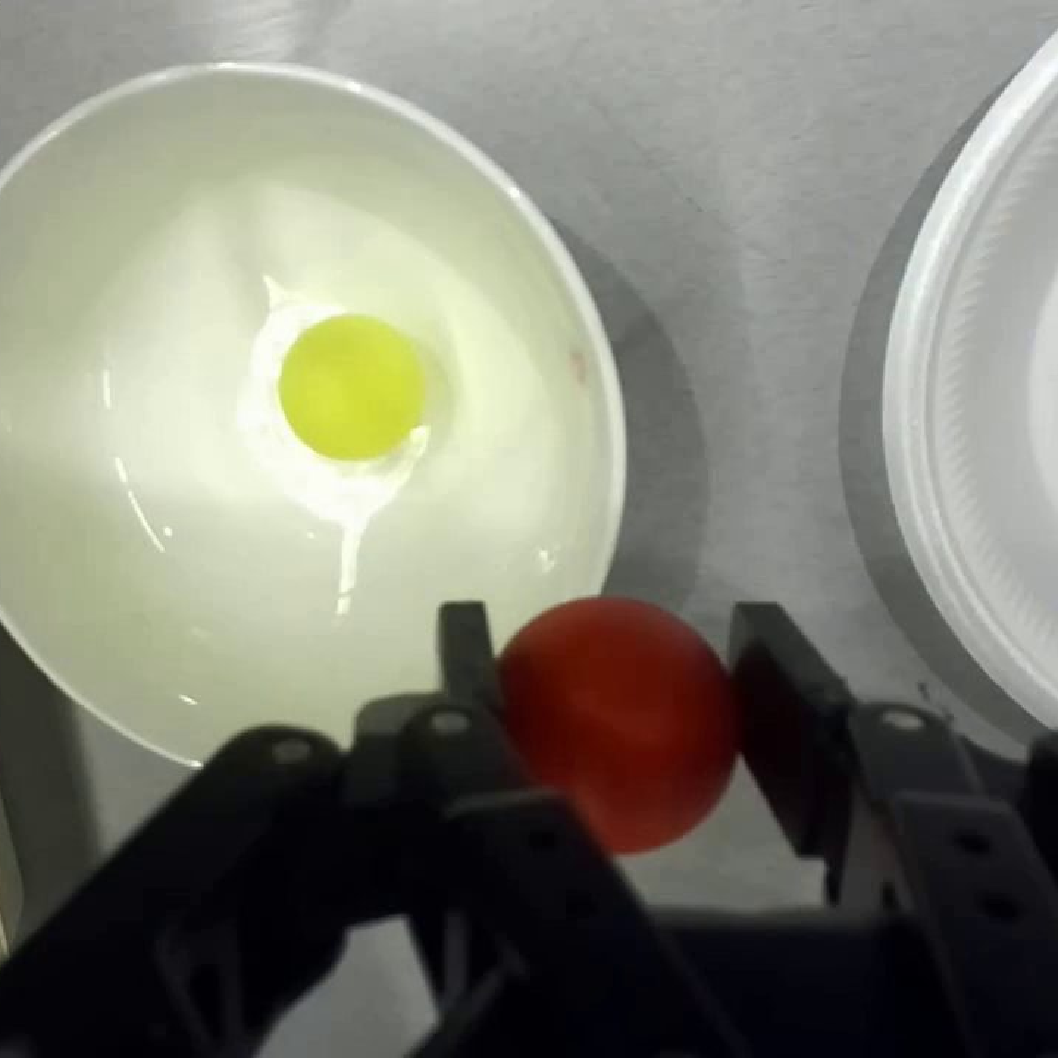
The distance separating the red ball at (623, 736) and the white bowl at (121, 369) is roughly 21.9 centimeters.
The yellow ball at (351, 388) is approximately 4.0 centimeters in width.
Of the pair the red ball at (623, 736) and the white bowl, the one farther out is the white bowl.
